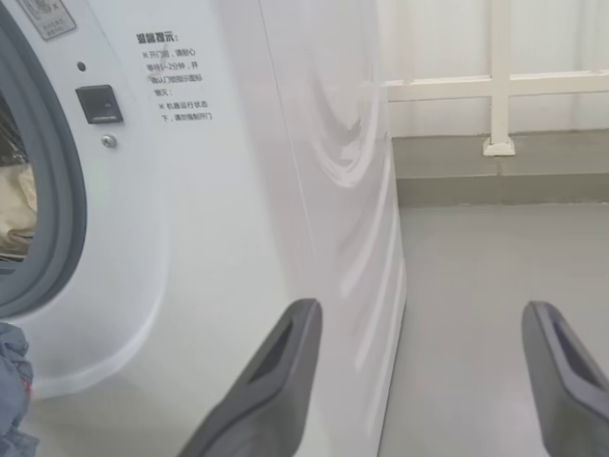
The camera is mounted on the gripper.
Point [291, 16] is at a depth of 0.359 m.
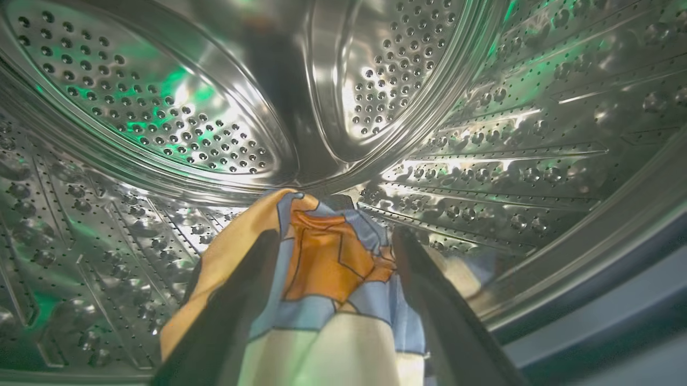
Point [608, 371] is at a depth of 0.090 m.
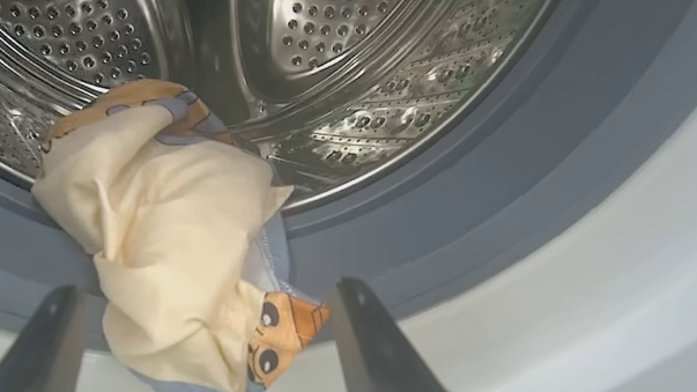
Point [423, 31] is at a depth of 0.553 m.
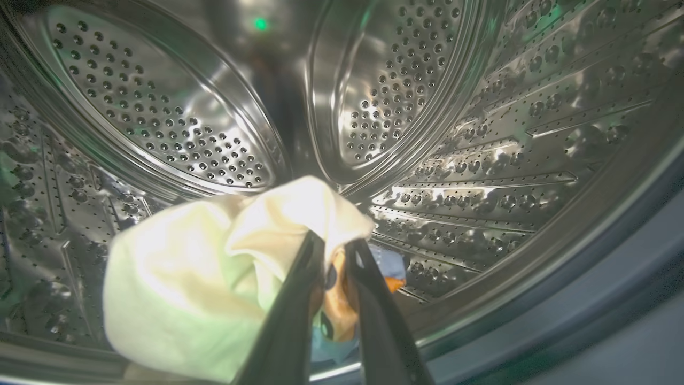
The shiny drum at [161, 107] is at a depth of 0.314 m.
